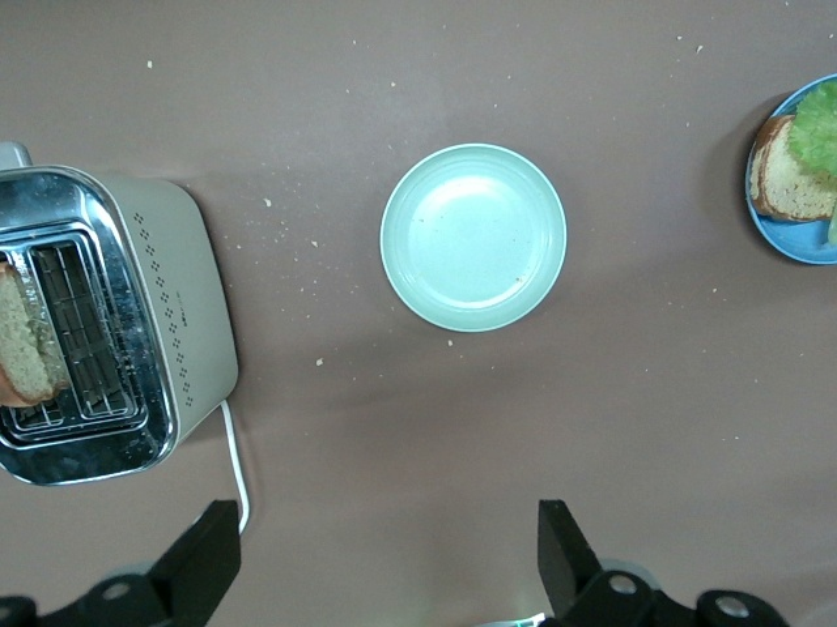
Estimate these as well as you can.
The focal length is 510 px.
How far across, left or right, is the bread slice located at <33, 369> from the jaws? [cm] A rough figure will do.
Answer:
28 centimeters left.
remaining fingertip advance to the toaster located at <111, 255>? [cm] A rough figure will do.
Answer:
About 22 centimeters.
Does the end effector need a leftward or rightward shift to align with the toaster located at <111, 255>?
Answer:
Left.
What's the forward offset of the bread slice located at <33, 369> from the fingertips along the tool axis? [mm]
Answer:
About 214 millimeters.
